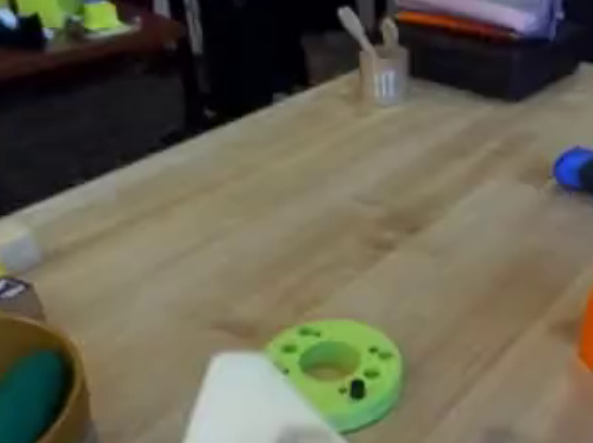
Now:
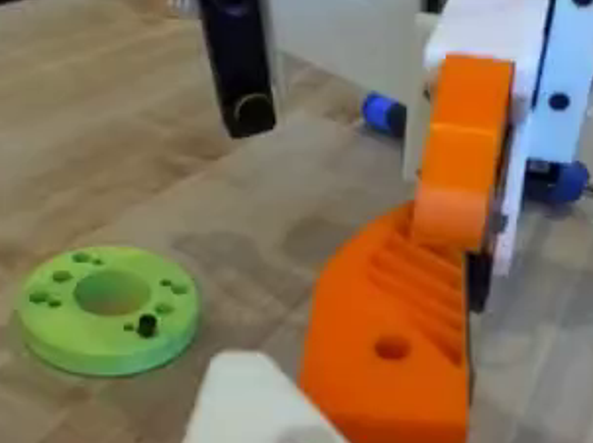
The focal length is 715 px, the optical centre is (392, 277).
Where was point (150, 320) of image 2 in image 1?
[359, 384]
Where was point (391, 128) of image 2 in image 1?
[584, 185]
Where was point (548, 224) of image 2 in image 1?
out of view
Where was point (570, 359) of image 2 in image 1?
out of view
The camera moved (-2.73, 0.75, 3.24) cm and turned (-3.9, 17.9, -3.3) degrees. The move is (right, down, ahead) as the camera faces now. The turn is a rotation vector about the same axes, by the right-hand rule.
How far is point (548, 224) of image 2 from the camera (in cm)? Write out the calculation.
In image 1: out of view, so can't triangulate
Depth by eye ~ 58.2 cm
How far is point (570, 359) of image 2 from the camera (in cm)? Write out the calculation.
In image 1: out of view, so can't triangulate
Depth by eye ~ 44.9 cm
